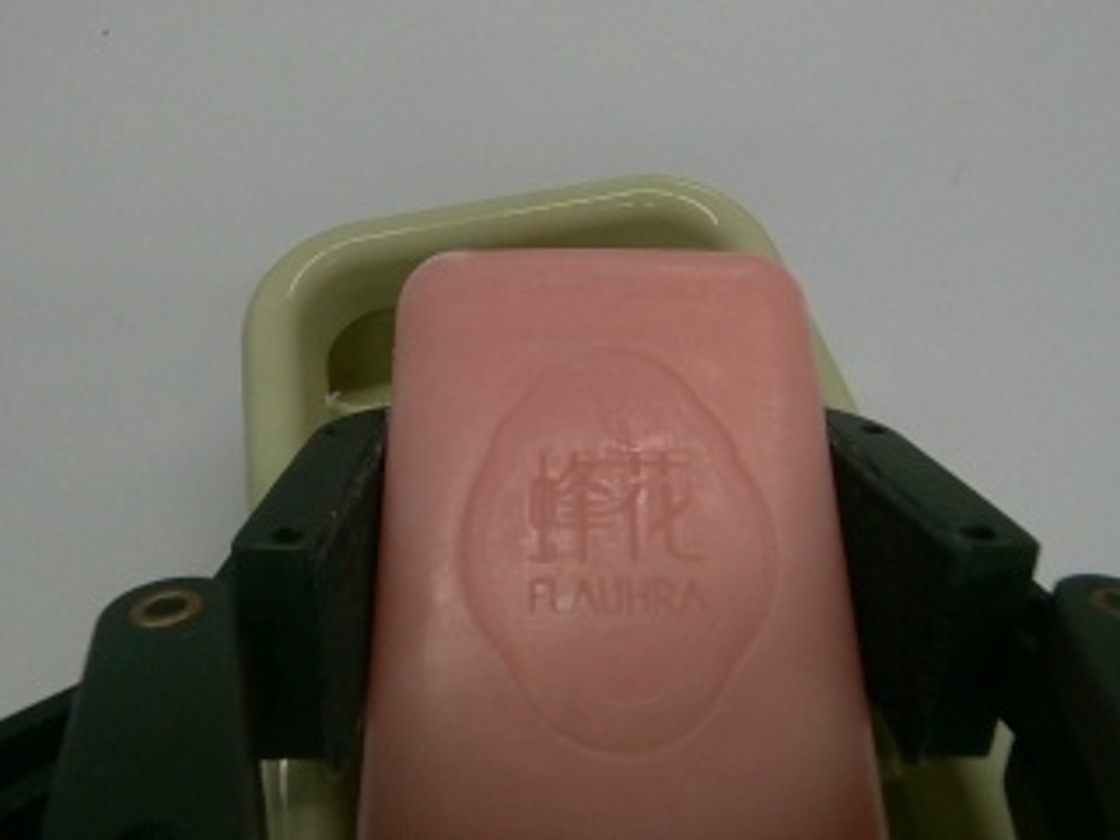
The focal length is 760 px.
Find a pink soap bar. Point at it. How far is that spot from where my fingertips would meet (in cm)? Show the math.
Where the fingertips would meet: pixel (587, 463), depth ~ 11.2 cm
Pink soap bar: pixel (617, 691), depth ~ 6.6 cm
Forward = object depth - fingertip depth = 6.6 - 11.2 = -4.6 cm
Right of the fingertips ~ -0.2 cm
Down from the fingertips ~ 1.7 cm
Distance = sqrt(forward**2 + right**2 + down**2) = sqrt((-4.6)**2 + (-0.2)**2 + 1.7**2) = 4.9 cm
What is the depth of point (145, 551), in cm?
13.0
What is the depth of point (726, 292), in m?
0.08
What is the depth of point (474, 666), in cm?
6.7
